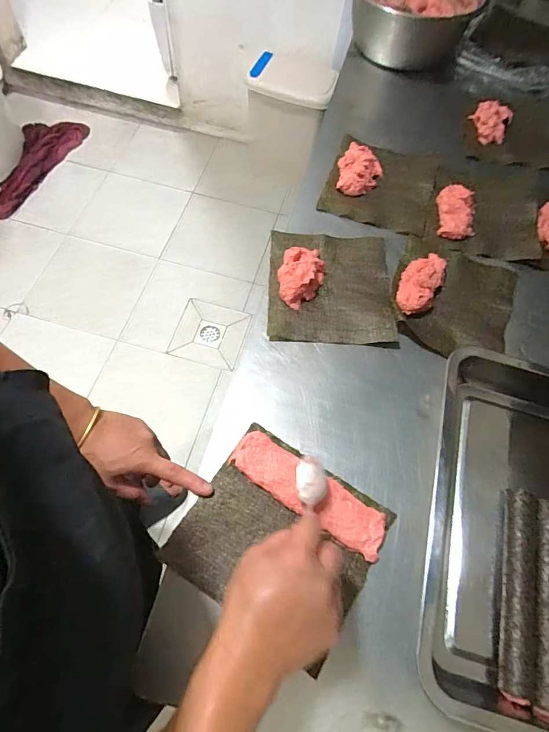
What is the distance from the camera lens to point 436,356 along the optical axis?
23.11 inches

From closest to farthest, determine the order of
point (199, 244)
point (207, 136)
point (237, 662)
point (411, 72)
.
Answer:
1. point (237, 662)
2. point (411, 72)
3. point (199, 244)
4. point (207, 136)

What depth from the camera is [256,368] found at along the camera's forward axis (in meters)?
0.561

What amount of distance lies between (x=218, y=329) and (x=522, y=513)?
1.200 meters

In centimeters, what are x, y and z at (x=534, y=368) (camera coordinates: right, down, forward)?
(33.7, 0.3, 53.1)

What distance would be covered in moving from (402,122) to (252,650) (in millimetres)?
1148

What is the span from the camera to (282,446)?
0.515 m

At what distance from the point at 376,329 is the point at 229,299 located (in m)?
1.057

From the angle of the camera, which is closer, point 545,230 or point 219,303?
point 545,230

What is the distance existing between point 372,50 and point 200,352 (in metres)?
0.997

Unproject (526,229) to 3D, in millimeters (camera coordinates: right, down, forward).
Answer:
(425, -231, 689)

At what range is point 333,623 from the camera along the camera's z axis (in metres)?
0.330

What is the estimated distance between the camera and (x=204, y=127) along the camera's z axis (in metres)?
1.959

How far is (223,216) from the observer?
182.6cm

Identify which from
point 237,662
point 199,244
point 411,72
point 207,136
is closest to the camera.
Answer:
point 237,662

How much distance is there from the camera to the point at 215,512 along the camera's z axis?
1.554 ft

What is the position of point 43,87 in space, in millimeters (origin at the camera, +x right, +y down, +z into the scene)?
(-1111, -1340, 1969)

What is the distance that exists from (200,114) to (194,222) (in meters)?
0.568

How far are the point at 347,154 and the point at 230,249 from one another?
42.84 inches

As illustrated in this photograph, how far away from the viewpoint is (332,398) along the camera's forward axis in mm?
549

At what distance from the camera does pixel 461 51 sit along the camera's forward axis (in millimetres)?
930

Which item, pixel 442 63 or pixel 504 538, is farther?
pixel 442 63

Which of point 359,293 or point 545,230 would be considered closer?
point 359,293
